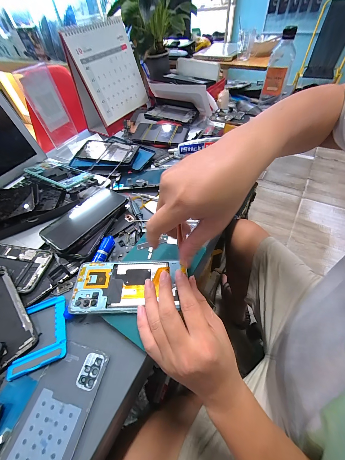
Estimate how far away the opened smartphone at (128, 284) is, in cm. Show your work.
Edges: (73, 289), (176, 287)
Real size across the line of sight ≈ 14.6 cm
Size in pixels = √((176 − 73)² + (289 − 287)²) = 103 px
Focal length ≈ 190 px
Distance from the camera = focal length × real size / size in pixels = 190 × 14.6 / 103 = 26.9 cm
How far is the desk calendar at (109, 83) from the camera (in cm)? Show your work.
Edges: (87, 24), (120, 130)
Real size across the line of sight ≈ 33.0 cm
Size in pixels = √((120 − 87)² + (130 − 24)²) = 111 px
Distance from the camera = focal length × real size / size in pixels = 190 × 33.0 / 111 = 56.5 cm
